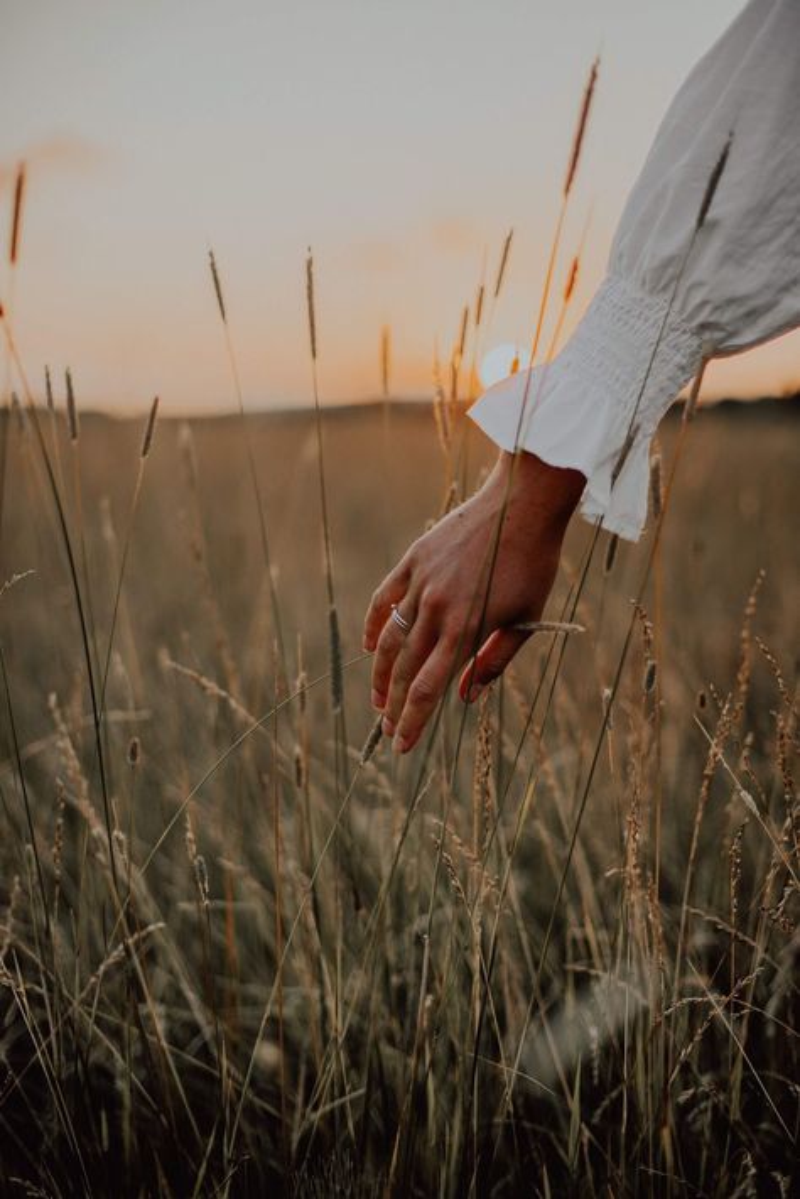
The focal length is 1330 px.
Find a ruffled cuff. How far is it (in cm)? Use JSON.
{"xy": [601, 401], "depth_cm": 69.3}
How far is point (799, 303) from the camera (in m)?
0.682
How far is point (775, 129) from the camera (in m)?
0.649
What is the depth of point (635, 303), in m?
0.707
